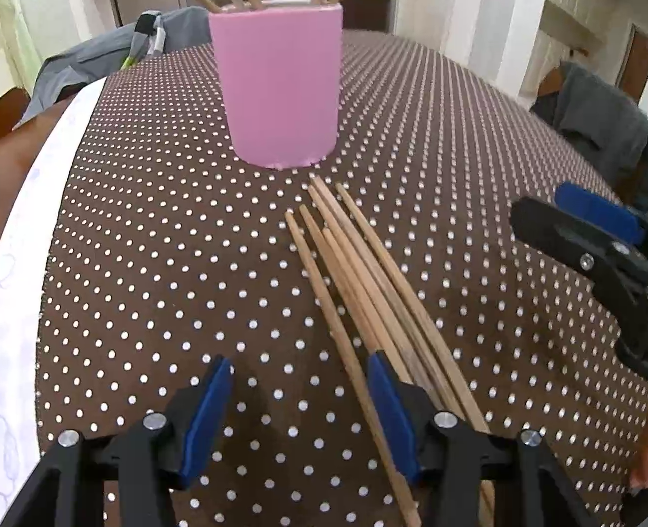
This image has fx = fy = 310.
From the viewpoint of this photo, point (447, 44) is two thousand three hundred one millimetres away.
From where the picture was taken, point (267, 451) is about one hundred millimetres away.
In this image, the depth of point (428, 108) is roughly two hundred seventy millimetres.
